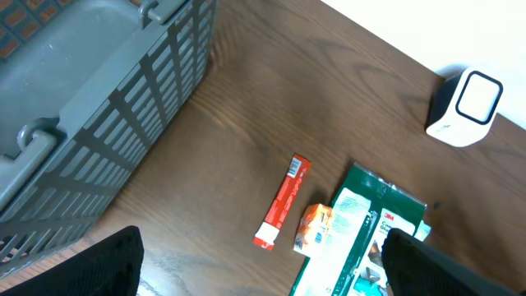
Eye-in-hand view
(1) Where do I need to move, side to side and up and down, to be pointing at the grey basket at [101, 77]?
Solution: Move 120 millimeters left and 33 millimeters up.
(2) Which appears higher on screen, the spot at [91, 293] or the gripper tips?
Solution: The gripper tips are higher in the picture.
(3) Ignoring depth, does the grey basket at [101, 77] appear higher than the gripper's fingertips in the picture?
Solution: Yes.
